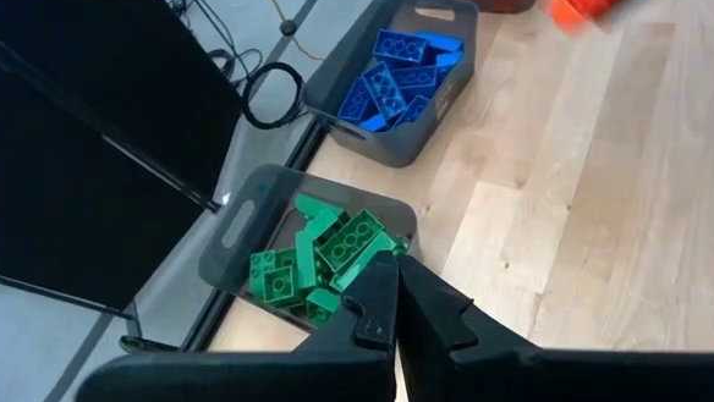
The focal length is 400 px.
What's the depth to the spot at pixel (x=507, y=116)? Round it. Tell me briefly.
It's roughly 45 cm from the lens.

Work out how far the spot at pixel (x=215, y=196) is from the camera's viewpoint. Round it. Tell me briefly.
It's about 169 cm away.

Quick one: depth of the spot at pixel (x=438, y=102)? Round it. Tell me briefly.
It's 44 cm away.

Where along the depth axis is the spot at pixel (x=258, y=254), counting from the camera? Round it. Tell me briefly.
44 cm from the camera.

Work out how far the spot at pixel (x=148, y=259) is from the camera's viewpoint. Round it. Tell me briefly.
Close to 156 cm.

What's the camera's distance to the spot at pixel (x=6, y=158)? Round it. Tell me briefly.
The camera is 106 cm from the spot at pixel (x=6, y=158).

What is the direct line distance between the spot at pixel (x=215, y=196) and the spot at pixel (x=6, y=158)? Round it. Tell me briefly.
roughly 73 cm

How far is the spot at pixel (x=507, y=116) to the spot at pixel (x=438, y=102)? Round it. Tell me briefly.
Roughly 8 cm in a straight line.

